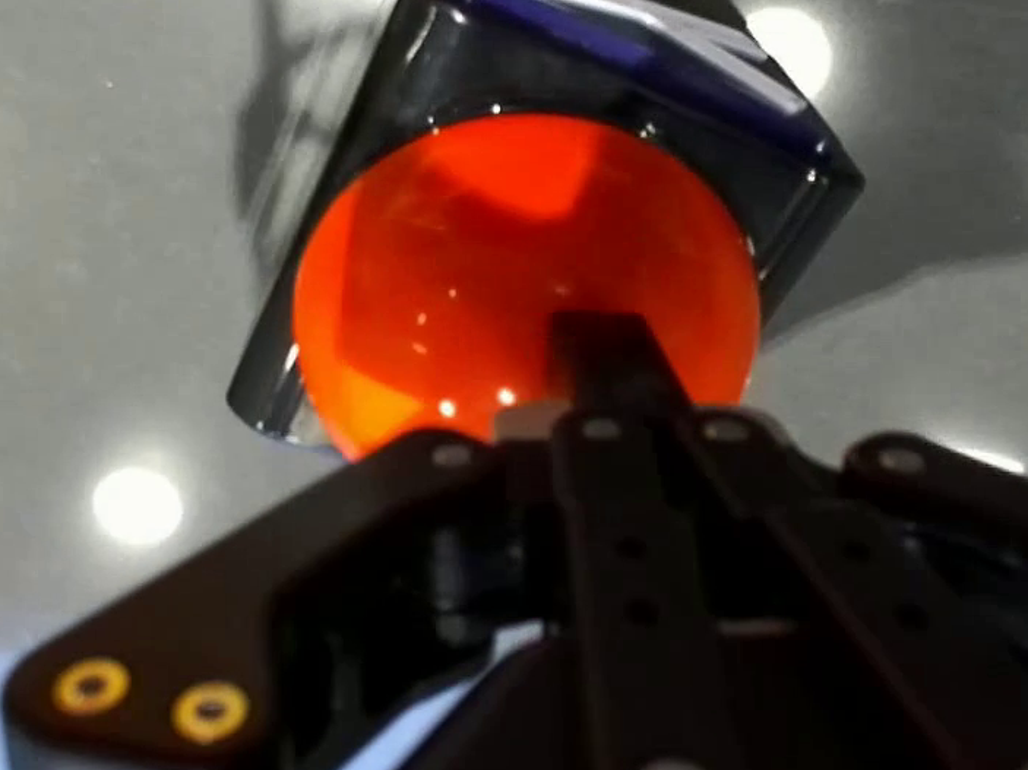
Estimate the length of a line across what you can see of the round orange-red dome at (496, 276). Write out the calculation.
Real size ≈ 8.1 cm
Opposite edges: (292, 307), (746, 239)
Size in pixels = √((746 − 292)² + (307 − 239)²) = 459 px
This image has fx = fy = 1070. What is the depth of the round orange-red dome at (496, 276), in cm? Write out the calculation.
Depth = focal length × real size / size in pixels = 1070 × 8.1 / 459 = 18.9 cm
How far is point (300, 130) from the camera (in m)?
0.287
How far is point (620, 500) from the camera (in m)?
0.106
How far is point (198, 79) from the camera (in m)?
0.282
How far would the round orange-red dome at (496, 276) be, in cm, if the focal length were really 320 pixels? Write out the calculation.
Depth = focal length × real size / size in pixels = 320 × 8.1 / 459 = 5.6 cm
